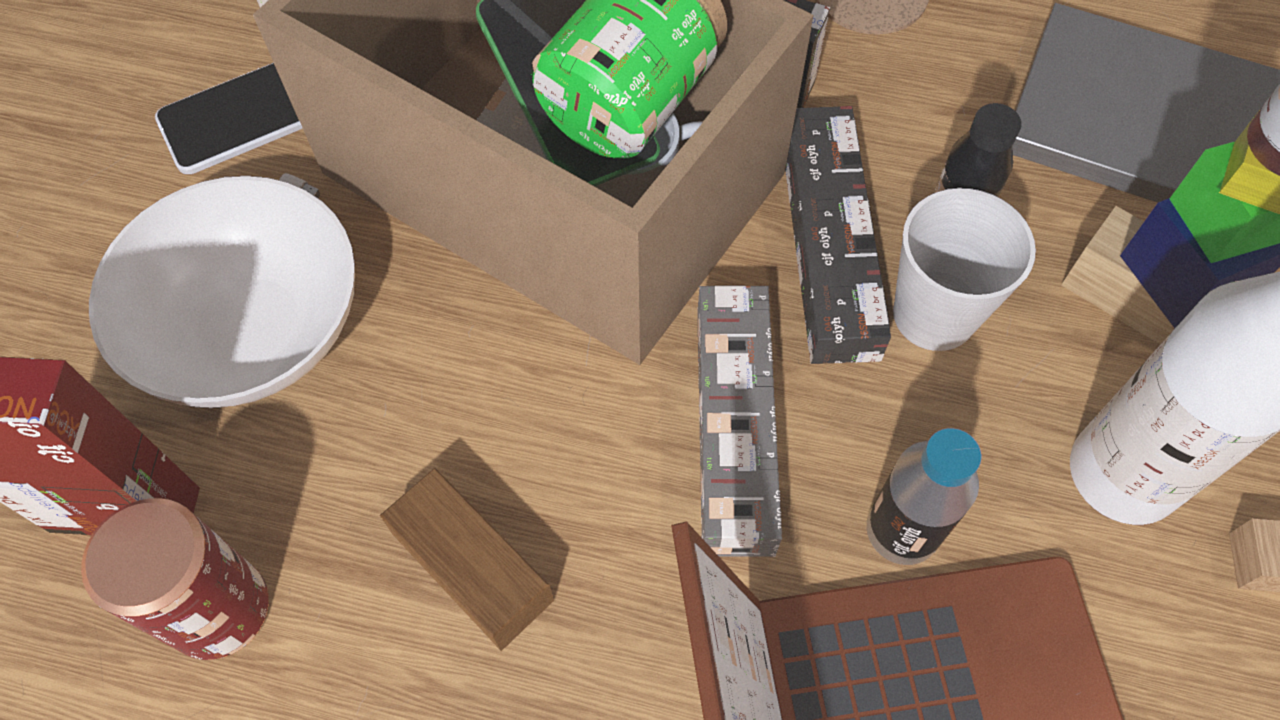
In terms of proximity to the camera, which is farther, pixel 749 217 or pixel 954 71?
pixel 954 71

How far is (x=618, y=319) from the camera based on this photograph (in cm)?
73.8

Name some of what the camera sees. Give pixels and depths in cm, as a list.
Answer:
- cup [960, 260]: 77.9 cm
- box [1132, 103]: 85.5 cm

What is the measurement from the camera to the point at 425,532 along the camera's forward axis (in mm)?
681

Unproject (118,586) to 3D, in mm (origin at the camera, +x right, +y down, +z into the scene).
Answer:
(-279, 121, 584)

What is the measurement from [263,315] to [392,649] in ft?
0.873

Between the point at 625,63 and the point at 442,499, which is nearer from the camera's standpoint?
the point at 625,63

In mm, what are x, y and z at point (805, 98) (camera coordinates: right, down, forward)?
(132, -208, 870)

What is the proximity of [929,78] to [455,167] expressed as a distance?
418mm

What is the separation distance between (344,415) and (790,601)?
330 millimetres

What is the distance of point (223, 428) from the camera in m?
0.758

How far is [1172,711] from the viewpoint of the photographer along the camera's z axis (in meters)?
0.669

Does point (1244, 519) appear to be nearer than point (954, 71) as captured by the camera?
Yes

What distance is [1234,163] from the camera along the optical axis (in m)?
0.636

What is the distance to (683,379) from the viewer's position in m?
0.773

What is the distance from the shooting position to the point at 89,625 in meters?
0.697

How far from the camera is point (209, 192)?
0.786 metres

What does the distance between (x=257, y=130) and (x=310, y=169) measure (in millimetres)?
55
